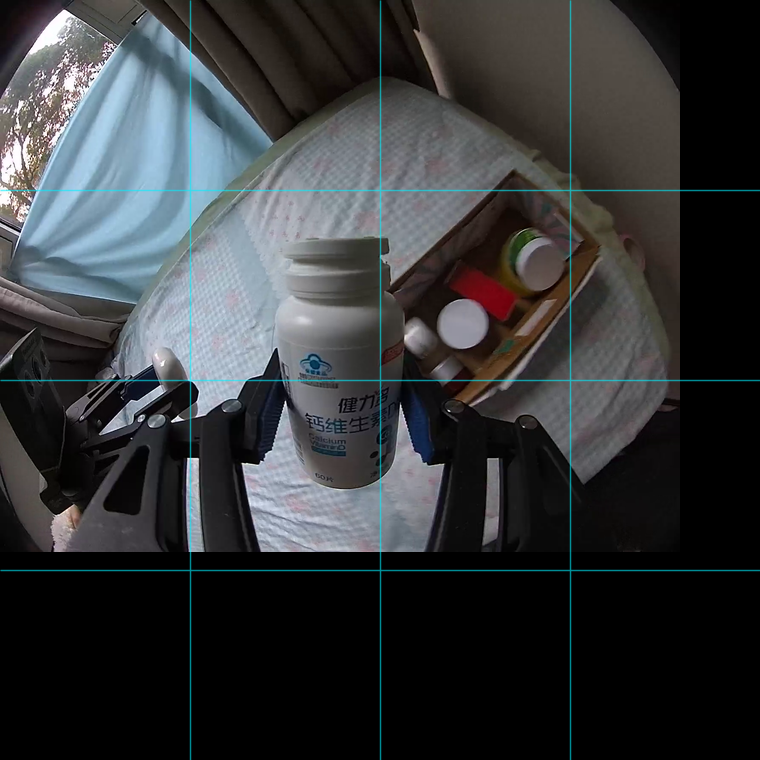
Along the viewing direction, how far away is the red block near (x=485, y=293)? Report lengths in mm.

320 mm

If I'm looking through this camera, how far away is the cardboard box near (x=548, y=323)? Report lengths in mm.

225 mm

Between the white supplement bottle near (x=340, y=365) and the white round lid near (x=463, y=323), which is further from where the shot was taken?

the white round lid

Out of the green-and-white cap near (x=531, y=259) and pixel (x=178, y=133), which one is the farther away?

pixel (x=178, y=133)

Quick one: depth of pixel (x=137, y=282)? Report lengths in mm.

1001 mm

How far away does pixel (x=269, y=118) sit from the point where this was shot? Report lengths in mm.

631 mm

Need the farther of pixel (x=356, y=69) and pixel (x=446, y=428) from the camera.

pixel (x=356, y=69)

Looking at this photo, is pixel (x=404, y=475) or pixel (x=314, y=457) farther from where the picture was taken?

pixel (x=404, y=475)

